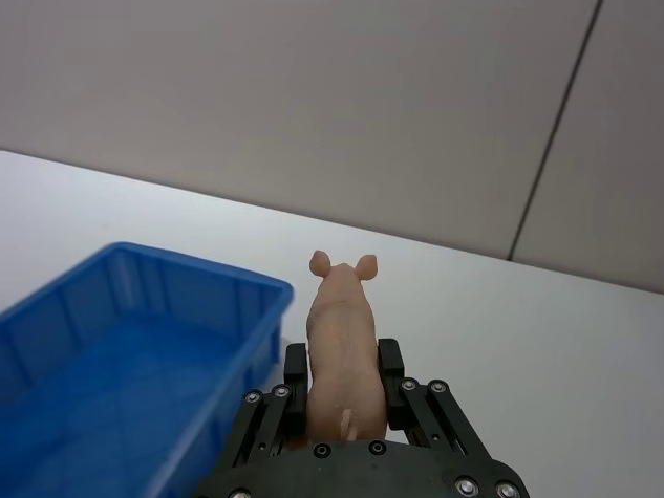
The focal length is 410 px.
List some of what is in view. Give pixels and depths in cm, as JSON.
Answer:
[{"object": "pink doll", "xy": [341, 340], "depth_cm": 15.2}]

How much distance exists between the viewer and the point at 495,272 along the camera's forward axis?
50.7 centimetres

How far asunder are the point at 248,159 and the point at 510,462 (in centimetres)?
47.4

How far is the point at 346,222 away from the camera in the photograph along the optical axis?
0.59 meters

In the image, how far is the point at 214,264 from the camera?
353 mm

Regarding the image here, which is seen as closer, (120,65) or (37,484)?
(37,484)

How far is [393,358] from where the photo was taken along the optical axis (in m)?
0.15

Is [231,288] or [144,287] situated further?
[144,287]

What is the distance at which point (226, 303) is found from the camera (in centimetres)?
36.1

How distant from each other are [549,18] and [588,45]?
0.158ft

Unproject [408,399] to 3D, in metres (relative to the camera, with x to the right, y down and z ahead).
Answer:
(0.026, 0.050, 0.137)

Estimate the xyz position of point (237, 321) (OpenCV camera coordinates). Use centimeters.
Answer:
(-8.4, 6.4, 36.7)

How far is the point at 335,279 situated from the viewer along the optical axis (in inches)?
6.89

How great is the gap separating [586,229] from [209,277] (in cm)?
43.6

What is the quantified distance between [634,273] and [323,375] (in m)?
0.52

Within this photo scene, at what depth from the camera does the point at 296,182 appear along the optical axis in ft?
1.91

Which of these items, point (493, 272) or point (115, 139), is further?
point (115, 139)

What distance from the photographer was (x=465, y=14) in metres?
0.43
